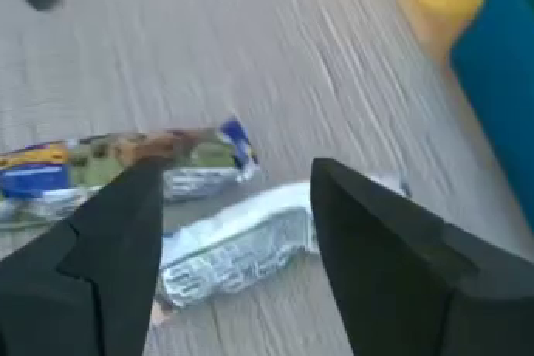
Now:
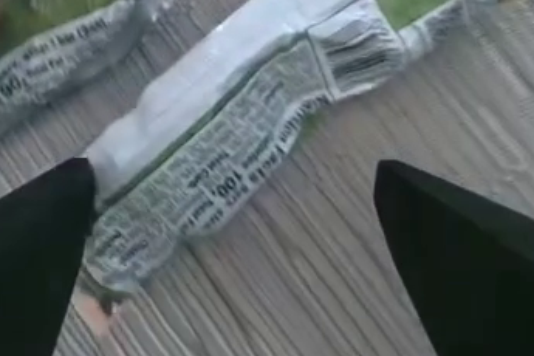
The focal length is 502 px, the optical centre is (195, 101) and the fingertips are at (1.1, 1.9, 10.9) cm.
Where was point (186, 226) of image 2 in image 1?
[222, 283]
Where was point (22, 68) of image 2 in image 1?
[171, 180]
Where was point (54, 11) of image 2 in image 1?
[199, 160]
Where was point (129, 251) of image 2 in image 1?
[188, 287]
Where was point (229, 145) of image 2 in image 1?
[255, 250]
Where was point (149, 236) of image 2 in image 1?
[202, 280]
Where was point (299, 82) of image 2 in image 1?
[294, 234]
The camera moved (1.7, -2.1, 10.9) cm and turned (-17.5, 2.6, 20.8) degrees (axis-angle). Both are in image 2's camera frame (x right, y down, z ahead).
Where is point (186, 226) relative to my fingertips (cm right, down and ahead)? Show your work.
In image 1: (222, 283)
Lens distortion: small
Without the rotation = (222, 283) rotated by (17.5, -2.6, -20.8) degrees = (231, 109)
Disparity in y = 109 - 226 = -117 px
Pixels from centre = 109 - 101 = 8 px
Depth = (focal length · move down - pixels from centre · move ahead) / disparity = (502 · (-2.1) - 8 · 10.9) / (-117) = (-1054.2 - 87.2) / (-117) = -1141.4 / (-117) = 9.8 cm
Right of the camera = (x - centre x) · depth / focal length = (186 - 195) · 9.8 / 502 = -0.2 cm
Down from the camera = (y - centre y) · depth / focal length = (226 - 101) · 9.8 / 502 = 2.4 cm
Offset = (right, down, depth) - fingertips = (-0.2, 2.4, 9.8) - (1.1, 1.9, 10.9) = (-1.3, 0.5, -1.1) cm
Between the fingers? yes
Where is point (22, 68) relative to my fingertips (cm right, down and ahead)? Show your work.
In image 1: (171, 180)
Lens distortion: small
Without the rotation = (171, 180) rotated by (17.5, -2.6, -20.8) degrees = (150, 36)
Disparity in x = 150 - 22 = 128 px
Pixels from centre = 150 - 195 = -45 px
Depth = (focal length · move right - pixels from centre · move ahead) / disparity = (502 · 1.7 - (-45) · 10.9) / 128 = (853.4 - (-490.5)) / 128 = 1343.9 / 128 = 10.5 cm
Right of the camera = (x - centre x) · depth / focal length = (22 - 195) · 10.5 / 502 = -3.6 cm
Down from the camera = (y - centre y) · depth / focal length = (68 - 101) · 10.5 / 502 = -0.7 cm
Offset = (right, down, depth) - fingertips = (-3.6, -0.7, 10.5) - (1.1, 1.9, 10.9) = (-4.7, -2.6, -0.4) cm
Between the fingers? no
